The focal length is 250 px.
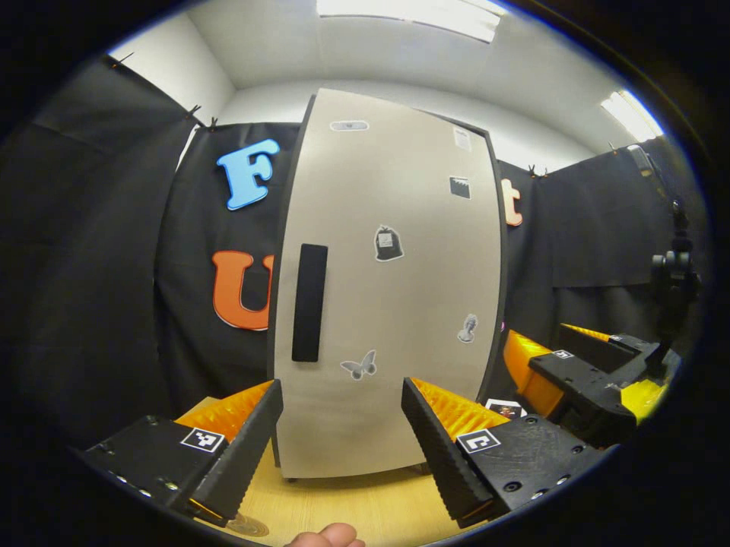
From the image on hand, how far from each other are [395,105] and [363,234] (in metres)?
0.30

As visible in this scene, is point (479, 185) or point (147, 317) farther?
point (147, 317)

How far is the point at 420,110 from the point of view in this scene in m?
0.35

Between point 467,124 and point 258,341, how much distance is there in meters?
0.84

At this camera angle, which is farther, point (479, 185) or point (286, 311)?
point (479, 185)

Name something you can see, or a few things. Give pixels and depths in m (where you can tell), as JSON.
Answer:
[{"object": "dark handle", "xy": [309, 301], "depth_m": 0.275}, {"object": "round coaster", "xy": [248, 525]}, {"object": "wooden table", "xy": [352, 505]}, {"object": "cabinet door", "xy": [390, 289], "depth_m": 0.308}]

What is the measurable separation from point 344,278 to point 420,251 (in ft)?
0.36

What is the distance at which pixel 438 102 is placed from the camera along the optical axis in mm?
955

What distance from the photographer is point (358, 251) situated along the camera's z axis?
305mm

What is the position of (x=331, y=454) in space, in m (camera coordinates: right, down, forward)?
(-0.048, 0.331, 0.284)

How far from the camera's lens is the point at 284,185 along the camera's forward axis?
0.77 meters

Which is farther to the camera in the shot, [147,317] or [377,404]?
[147,317]

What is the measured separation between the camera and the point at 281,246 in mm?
292

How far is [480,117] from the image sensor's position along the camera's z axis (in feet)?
3.19

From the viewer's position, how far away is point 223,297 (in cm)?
67.5

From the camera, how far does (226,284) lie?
68.3 cm

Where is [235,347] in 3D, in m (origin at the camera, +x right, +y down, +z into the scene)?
(-0.410, 0.269, 0.662)

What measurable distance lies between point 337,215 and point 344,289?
0.11 m
